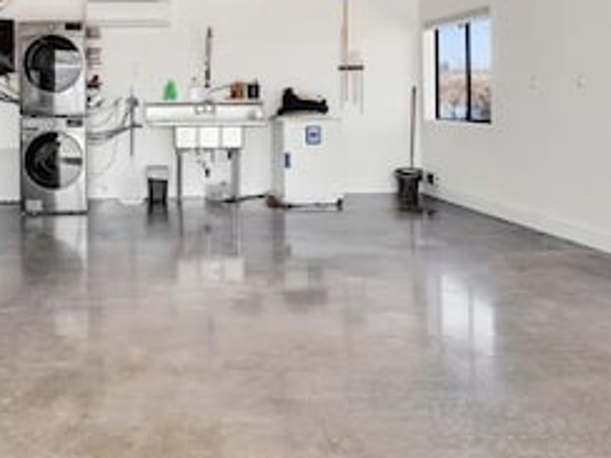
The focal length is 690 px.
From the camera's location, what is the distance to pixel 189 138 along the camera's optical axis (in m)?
7.44

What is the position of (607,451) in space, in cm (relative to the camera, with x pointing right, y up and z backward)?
(99, -73, -282)

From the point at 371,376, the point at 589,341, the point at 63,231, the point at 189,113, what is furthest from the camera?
the point at 189,113

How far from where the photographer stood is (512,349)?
3.75 meters

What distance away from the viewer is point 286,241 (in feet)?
19.7

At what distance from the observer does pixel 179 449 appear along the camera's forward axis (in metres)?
2.53

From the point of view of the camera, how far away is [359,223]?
6834 millimetres

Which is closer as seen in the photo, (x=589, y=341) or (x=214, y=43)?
(x=589, y=341)

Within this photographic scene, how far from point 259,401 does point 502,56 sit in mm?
5038

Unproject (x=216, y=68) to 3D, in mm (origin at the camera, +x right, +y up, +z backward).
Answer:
(-1079, 1918, -8002)

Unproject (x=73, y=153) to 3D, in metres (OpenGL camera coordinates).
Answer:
(-2.49, 0.79, -7.03)

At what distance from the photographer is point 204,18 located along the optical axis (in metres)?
7.89

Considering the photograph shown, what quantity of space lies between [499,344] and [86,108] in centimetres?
505

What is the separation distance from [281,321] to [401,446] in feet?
4.45

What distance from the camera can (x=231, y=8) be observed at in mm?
7935

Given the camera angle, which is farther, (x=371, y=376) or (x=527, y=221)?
(x=527, y=221)

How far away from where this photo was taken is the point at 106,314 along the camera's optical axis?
3910 millimetres

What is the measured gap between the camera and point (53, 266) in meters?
4.92

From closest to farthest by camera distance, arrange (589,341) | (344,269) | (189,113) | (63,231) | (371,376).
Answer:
1. (371,376)
2. (589,341)
3. (344,269)
4. (63,231)
5. (189,113)

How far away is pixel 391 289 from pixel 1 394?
2599 mm

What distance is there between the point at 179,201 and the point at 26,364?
15.4 feet

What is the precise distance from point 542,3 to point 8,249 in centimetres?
502

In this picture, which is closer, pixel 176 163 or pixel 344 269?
pixel 344 269
